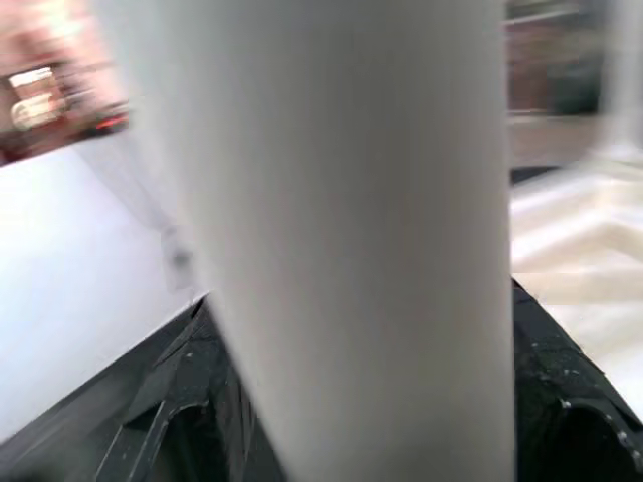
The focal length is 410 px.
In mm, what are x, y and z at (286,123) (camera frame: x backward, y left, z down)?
(-50, 4, -14)

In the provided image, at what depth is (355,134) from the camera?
51 mm

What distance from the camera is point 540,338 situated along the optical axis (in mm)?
64

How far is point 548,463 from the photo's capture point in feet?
0.204

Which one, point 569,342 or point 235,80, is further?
point 569,342

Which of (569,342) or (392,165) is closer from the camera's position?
(392,165)

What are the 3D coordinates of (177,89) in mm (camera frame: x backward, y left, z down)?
(-49, 18, -18)

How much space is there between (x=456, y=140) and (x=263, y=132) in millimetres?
23

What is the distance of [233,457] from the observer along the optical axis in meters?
0.064

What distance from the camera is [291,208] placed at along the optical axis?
54mm

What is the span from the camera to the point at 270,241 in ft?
0.183

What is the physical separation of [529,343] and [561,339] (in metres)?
0.012

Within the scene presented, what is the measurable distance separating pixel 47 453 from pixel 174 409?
1.300 feet

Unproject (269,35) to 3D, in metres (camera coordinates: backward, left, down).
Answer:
(-0.045, 0.006, -0.022)

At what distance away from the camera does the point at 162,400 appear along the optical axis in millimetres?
60

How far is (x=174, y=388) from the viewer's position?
0.061 metres

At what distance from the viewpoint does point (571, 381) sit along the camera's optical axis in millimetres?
60
